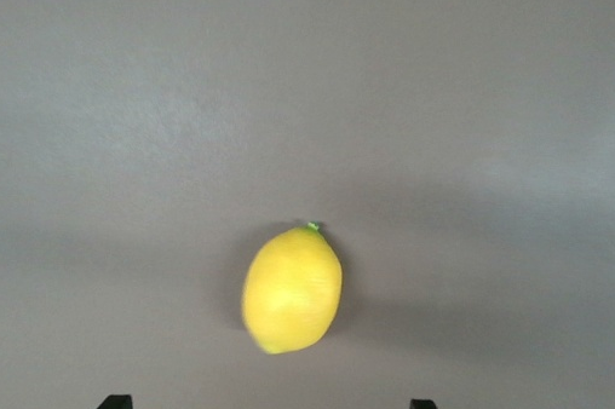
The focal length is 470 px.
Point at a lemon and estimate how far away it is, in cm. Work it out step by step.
Pixel: (292, 289)
Edge pixels: (243, 322), (339, 261)
Apparent size = sqrt((339 - 243)**2 + (322 - 261)**2) = 114 px
Physical size ~ 7.7 cm
Distance = focal length * physical size / apparent size = 470 * 7.7 / 114 = 31.7 cm
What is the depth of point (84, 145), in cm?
32.9
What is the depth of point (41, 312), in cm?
35.2
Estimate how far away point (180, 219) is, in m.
0.338
